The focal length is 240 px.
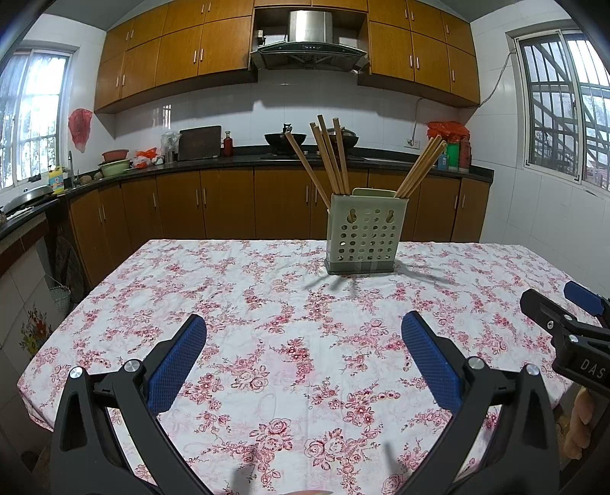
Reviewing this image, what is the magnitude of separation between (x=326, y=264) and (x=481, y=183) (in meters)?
1.88

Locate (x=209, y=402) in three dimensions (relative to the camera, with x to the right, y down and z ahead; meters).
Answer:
(-0.092, 0.150, 0.178)

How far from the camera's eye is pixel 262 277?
0.40 meters

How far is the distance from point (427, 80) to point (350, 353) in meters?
2.08

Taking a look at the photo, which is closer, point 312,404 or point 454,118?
point 312,404

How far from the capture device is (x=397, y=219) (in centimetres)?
38.4

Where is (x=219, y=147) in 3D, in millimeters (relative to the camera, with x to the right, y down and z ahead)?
(-740, -879, 1839)

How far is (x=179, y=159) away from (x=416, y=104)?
7.473 ft

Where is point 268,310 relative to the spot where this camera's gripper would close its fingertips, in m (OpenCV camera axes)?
(-0.050, 0.054, 0.189)

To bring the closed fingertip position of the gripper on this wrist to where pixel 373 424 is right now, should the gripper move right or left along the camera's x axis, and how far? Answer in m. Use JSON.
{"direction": "right", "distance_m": 0.063}

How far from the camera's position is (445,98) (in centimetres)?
157.1

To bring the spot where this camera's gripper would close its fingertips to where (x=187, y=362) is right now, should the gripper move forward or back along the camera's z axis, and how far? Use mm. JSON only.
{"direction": "back", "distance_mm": 44}

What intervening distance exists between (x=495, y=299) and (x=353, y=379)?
0.33 m

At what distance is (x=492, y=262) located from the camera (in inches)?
18.14

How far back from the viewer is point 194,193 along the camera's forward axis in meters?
1.49

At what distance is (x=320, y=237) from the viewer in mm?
1667

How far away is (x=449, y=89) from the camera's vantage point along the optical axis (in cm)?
137.6

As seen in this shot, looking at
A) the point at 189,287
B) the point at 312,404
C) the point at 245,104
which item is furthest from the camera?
the point at 245,104

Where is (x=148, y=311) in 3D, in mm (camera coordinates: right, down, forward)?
(-235, 97, 288)

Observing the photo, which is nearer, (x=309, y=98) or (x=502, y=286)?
(x=502, y=286)

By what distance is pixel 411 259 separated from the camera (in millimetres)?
477

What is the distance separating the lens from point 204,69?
1288 mm

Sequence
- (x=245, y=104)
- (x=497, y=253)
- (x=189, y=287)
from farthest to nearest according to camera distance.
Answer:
1. (x=245, y=104)
2. (x=497, y=253)
3. (x=189, y=287)

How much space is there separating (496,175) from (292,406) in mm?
2190

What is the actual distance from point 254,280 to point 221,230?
1.33m

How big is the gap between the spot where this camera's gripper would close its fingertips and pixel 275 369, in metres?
0.14

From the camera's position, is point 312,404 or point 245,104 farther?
point 245,104
